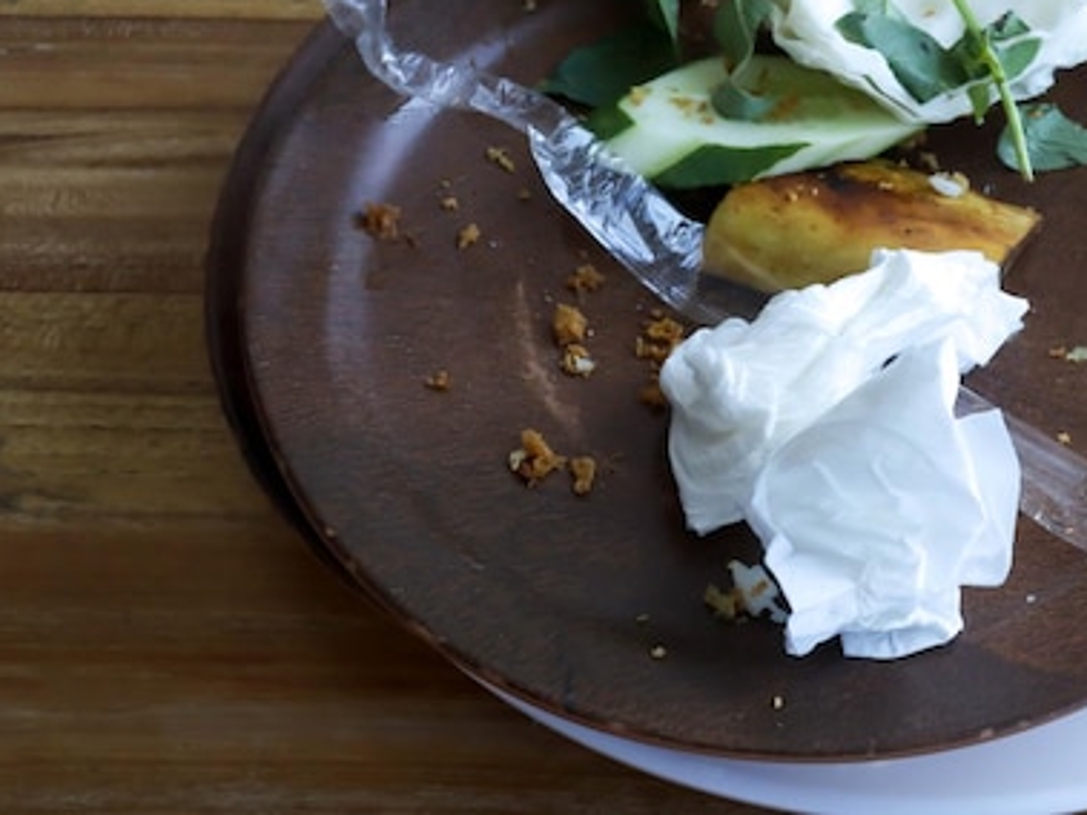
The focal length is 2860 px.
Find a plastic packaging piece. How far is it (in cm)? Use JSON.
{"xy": [678, 271], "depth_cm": 63.4}
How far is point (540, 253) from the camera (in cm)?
63.5
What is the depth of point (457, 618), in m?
0.56
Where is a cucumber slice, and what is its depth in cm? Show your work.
Location: (744, 147)
Opposite edges: (595, 130), (922, 127)
Size in the image = √((922 − 595)² + (130 − 127)²) = 327 px
True size ≈ 7.4 cm
Depth = focal length × true size / size in the image = 2860 × 7.4 / 327 = 64.7 cm
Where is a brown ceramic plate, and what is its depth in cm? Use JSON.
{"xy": [623, 540], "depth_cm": 58.4}
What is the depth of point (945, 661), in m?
0.56
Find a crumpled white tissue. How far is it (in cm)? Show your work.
Location: (856, 446)
Opposite edges: (844, 279), (873, 655)
Size in the image = √((873 − 844)² + (655 − 279)²) = 377 px
True size ≈ 7.5 cm
Depth = focal length × true size / size in the image = 2860 × 7.5 / 377 = 56.9 cm
